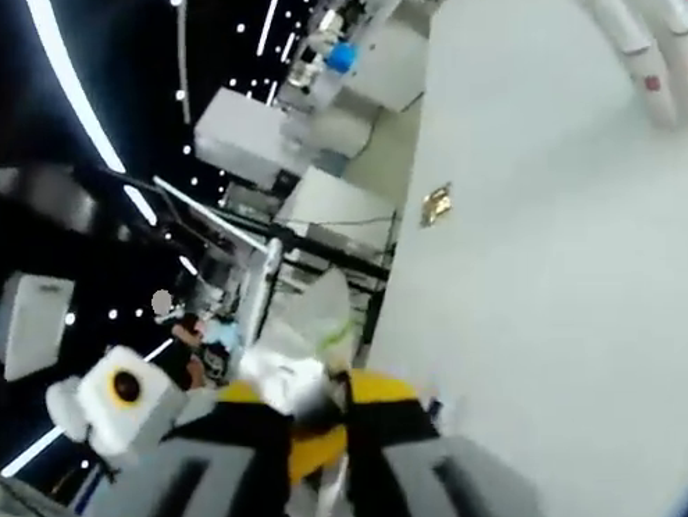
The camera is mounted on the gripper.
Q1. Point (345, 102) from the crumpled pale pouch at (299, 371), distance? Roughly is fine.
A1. around 12 feet

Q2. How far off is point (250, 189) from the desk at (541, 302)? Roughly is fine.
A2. around 17 feet

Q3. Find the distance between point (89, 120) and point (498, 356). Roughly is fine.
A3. around 8 feet

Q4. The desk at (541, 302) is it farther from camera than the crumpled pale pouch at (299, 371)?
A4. yes

